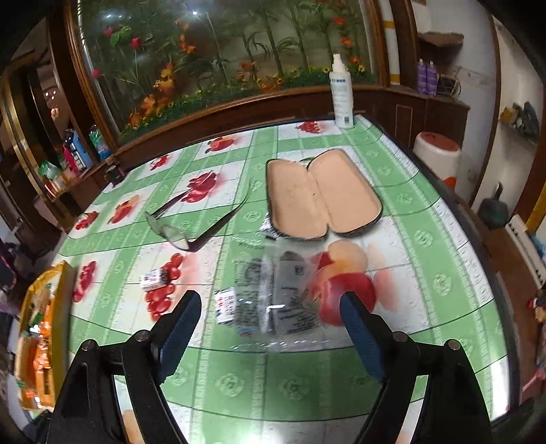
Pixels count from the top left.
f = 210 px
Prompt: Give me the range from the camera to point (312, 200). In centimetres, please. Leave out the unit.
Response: 24.7

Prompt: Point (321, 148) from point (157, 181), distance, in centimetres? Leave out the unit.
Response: 36.4

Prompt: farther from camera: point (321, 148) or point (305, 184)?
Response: point (321, 148)

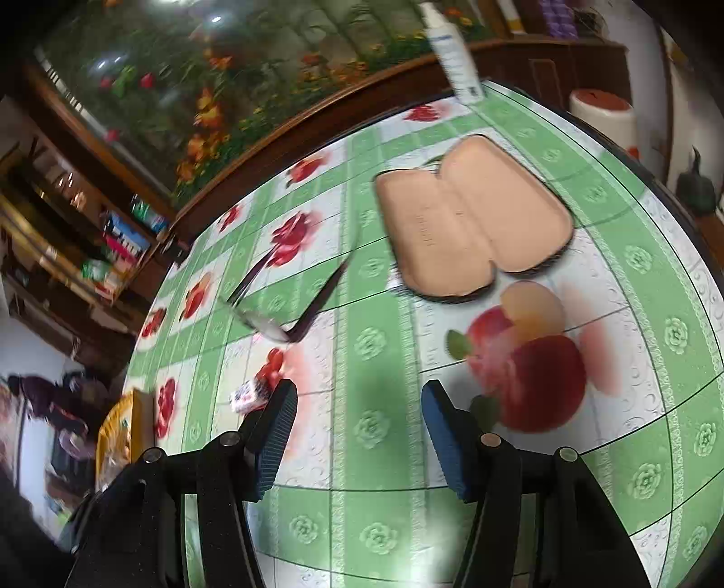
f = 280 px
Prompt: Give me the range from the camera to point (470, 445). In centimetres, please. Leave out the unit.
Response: 7.3

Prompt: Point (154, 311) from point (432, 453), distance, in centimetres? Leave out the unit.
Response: 62.2

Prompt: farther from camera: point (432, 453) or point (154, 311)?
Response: point (154, 311)

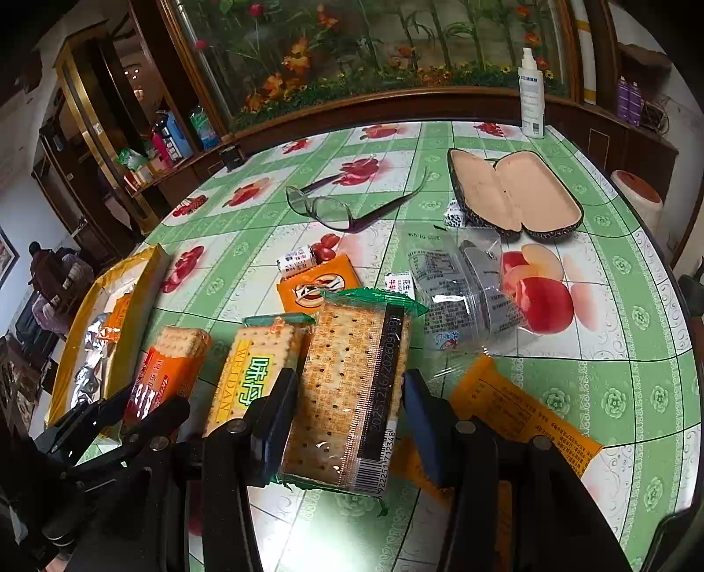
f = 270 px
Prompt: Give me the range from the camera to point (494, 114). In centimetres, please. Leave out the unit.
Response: 79.2

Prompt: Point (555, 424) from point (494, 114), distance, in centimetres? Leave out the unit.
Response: 120.7

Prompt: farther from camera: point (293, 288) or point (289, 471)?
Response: point (293, 288)

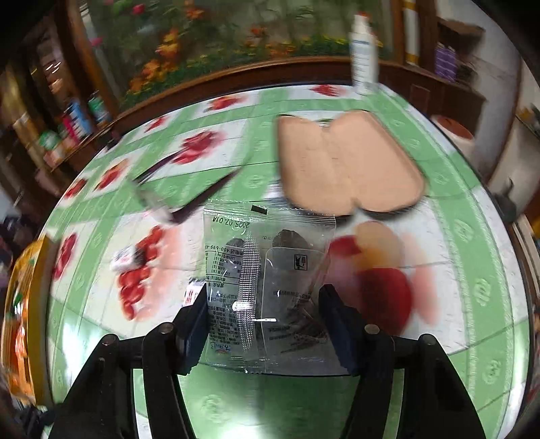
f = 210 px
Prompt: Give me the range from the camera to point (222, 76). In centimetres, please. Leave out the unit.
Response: 84.6

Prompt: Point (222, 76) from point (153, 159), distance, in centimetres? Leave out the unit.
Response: 89.5

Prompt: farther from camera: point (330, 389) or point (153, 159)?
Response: point (153, 159)

